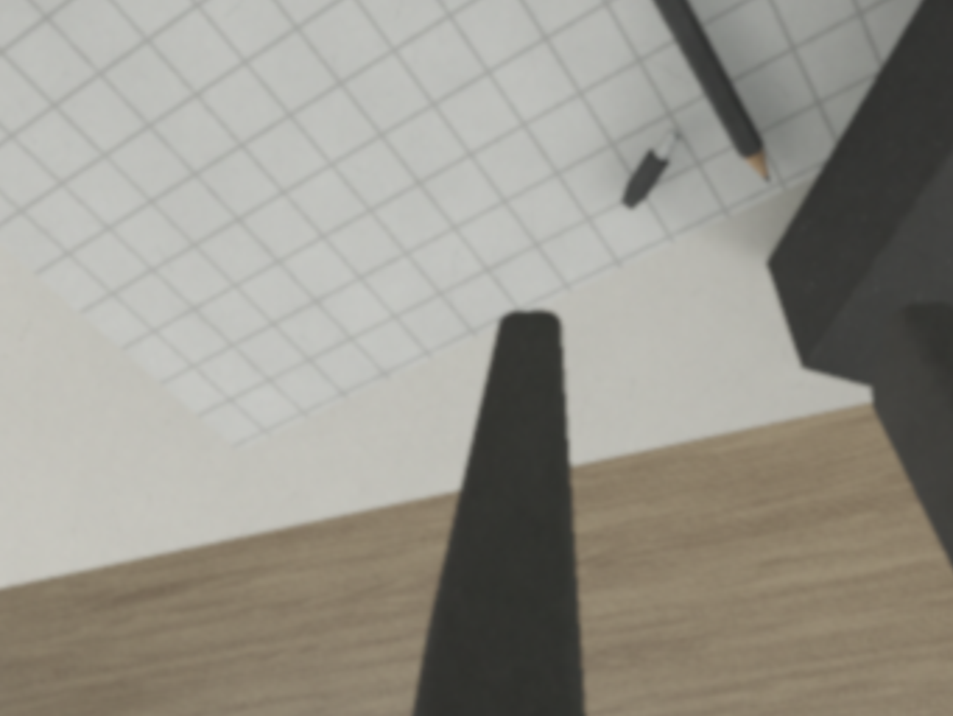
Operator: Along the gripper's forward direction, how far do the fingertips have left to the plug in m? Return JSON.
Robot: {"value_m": 0.209}
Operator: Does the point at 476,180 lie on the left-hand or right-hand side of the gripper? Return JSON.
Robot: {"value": "left"}
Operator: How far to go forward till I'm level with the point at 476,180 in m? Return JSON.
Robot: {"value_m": 0.220}
